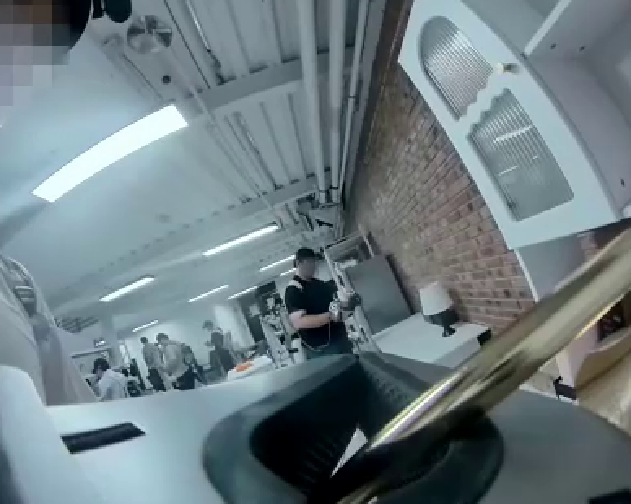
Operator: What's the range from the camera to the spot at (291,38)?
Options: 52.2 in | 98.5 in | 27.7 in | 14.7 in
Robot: 52.2 in
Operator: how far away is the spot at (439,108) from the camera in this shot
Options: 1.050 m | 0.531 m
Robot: 0.531 m
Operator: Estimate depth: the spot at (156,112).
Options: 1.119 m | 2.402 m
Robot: 1.119 m
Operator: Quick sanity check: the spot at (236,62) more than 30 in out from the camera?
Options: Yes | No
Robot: Yes
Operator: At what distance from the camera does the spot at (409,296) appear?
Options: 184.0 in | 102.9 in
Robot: 102.9 in
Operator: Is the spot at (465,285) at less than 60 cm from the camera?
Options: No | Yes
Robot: No
